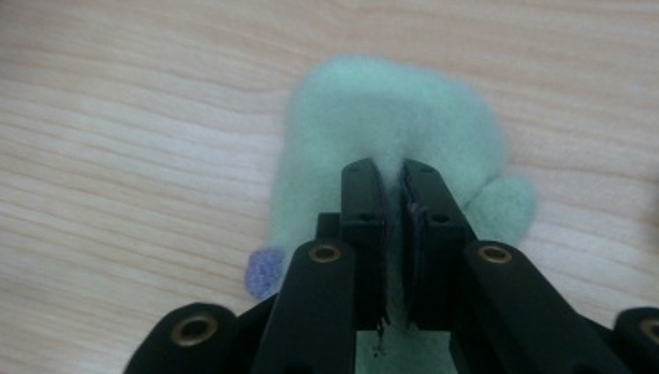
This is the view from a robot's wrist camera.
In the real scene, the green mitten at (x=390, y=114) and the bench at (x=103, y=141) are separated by 114 mm, point to point.
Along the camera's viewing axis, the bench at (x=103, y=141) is 148 mm out.
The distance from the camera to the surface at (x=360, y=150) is 92 mm.
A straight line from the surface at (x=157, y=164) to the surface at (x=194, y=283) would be 46 mm long.
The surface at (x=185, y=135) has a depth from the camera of 147 mm.
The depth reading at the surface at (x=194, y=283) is 126 mm.
